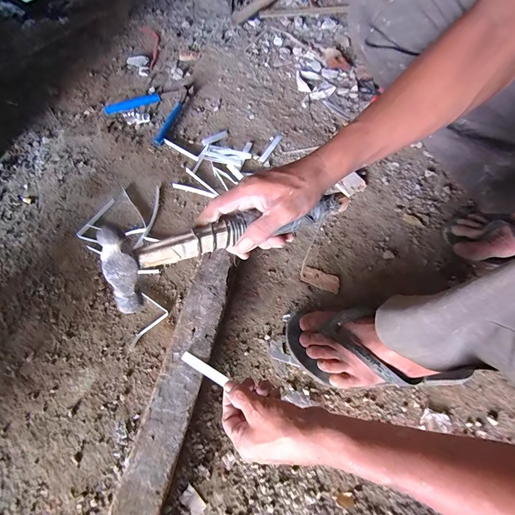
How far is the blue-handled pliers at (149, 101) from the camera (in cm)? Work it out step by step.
Edges: (192, 85), (154, 145)
Real span across the view ≈ 17.4 cm
Apparent span = √((192 - 154)² + (145 - 85)²) = 71 px
Focal length ≈ 300 px
Depth = focal length · real span / apparent span = 300 · 17.4 / 71 = 73.5 cm
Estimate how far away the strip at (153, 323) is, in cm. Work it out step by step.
Edges: (145, 293), (131, 350)
Real span across the view ≈ 9.7 cm
Apparent span = √((145 - 131)² + (350 - 293)²) = 59 px
Depth = focal length · real span / apparent span = 300 · 9.7 / 59 = 49.3 cm
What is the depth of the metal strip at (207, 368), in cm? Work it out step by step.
Edges: (182, 355), (226, 383)
Real span across the view ≈ 7.2 cm
Apparent span = √((226 - 182)² + (383 - 355)²) = 52 px
Depth = focal length · real span / apparent span = 300 · 7.2 / 52 = 41.5 cm
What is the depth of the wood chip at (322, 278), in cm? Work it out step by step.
Edges: (300, 272), (340, 286)
Real span across the view ≈ 7.3 cm
Apparent span = √((340 - 300)² + (286 - 272)²) = 42 px
Depth = focal length · real span / apparent span = 300 · 7.3 / 42 = 52.1 cm
